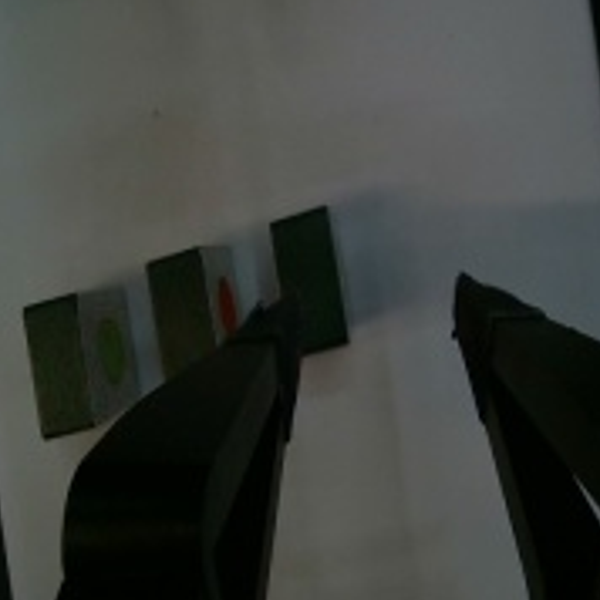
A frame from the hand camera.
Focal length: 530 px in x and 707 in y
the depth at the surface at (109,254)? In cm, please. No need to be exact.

23 centimeters.

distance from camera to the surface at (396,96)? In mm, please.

206 millimeters.

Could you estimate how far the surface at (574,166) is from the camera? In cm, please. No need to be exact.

20 centimeters.

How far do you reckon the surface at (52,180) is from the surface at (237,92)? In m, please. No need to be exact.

0.08 meters.

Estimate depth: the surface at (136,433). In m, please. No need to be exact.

0.09 meters.

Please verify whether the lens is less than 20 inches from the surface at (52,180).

Yes.

